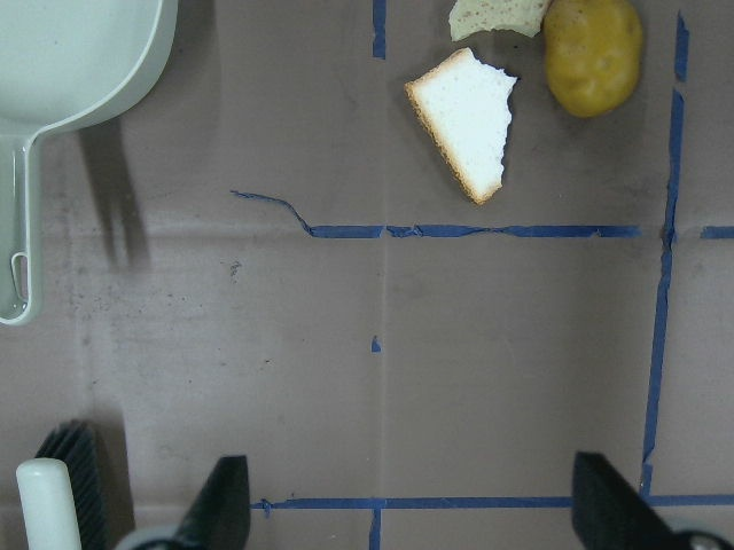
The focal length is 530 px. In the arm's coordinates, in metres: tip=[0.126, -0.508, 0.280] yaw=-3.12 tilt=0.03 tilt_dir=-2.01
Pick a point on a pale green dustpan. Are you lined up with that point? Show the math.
Pale green dustpan: at (80, 60)
Spot straight below the gripper: (380, 316)
Gap right in the picture ≈ -0.227 m
Gap up in the picture ≈ 0.208 m
Picture right, in the arm's axes = (cos(yaw), sin(yaw)) = (cos(-3.12), sin(-3.12)) = (-1.000, -0.022)
Picture up, in the arm's axes = (-sin(yaw), cos(yaw)) = (0.022, -1.000)
Move = gap right × picture right + gap up × picture up = -0.227 × (-1.000, -0.022) + 0.208 × (0.022, -1.000) = (0.232, -0.203) m
Target = tip + move = (0.126, -0.508) + (0.232, -0.203) = (0.358, -0.711) m
Length of the move = √(0.232² + (-0.203)²) = 0.308 m
Lined up (within 0.02 m)? 0.308 ≥ 0.02, so no
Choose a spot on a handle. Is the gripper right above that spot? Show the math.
Handle: at (26, 217)
Spot straight below the gripper: (380, 316)
Gap right in the picture ≈ -0.233 m
Gap up in the picture ≈ 0.085 m
Picture right, in the arm's axes = (cos(yaw), sin(yaw)) = (cos(-3.12), sin(-3.12)) = (-1.000, -0.022)
Picture up, in the arm's axes = (-sin(yaw), cos(yaw)) = (0.022, -1.000)
Move = gap right × picture right + gap up × picture up = -0.233 × (-1.000, -0.022) + 0.085 × (0.022, -1.000) = (0.235, -0.080) m
Target = tip + move = (0.126, -0.508) + (0.235, -0.080) = (0.361, -0.588) m
Length of the move = √(0.235² + (-0.080)²) = 0.248 m
Lined up (within 0.02 m)? 0.248 ≥ 0.02, so no
